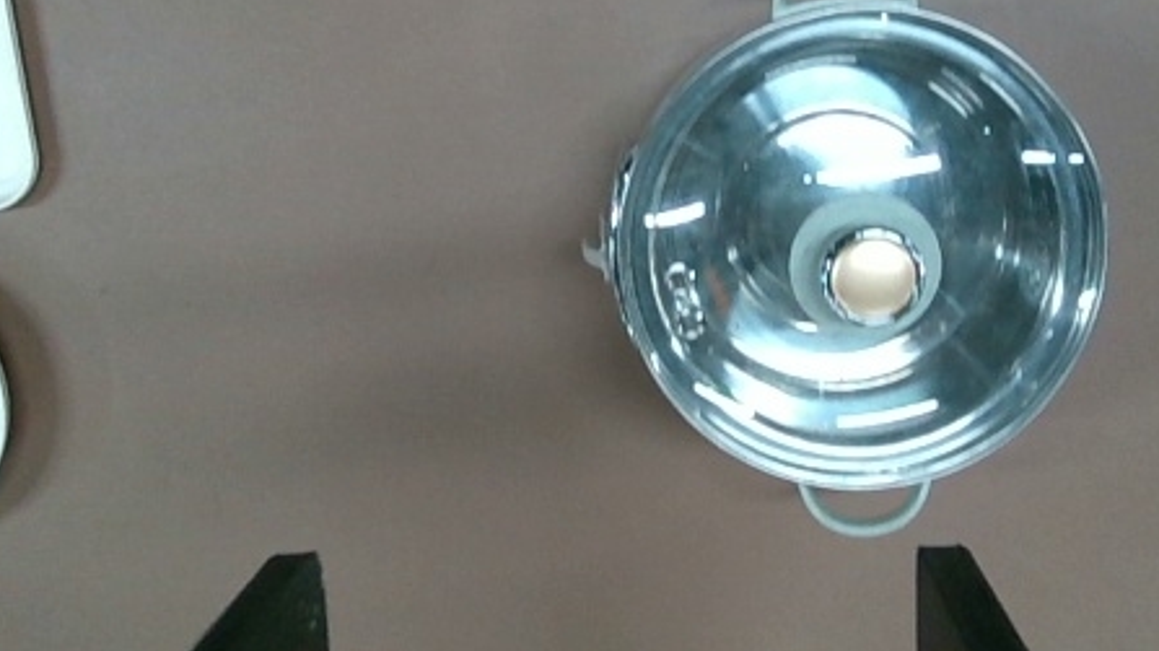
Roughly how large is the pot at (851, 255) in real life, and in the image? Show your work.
Physical span ~ 24.1 cm
Edge pixels: (697, 429), (1023, 62)
Span in the image = sqrt((1023 - 697)**2 + (429 - 62)**2) = 491 px
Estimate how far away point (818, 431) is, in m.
0.531
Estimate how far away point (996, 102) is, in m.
0.507
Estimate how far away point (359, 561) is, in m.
0.666
